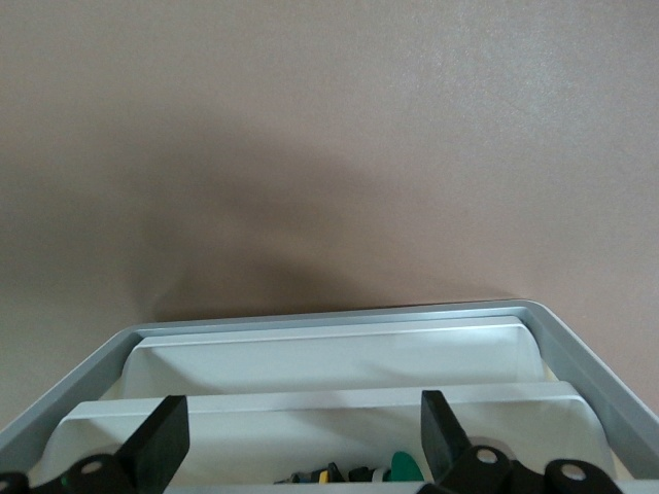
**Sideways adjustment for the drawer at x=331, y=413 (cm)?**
1.0 to the right

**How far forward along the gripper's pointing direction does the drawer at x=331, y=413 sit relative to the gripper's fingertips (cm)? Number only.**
2.1

